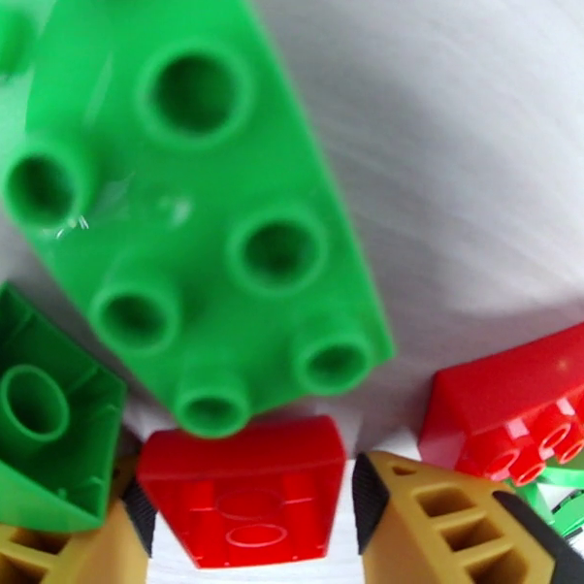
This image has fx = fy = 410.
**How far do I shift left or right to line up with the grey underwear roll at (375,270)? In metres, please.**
This image doesn't seem to have a grey underwear roll in it.

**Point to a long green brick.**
(160,209)

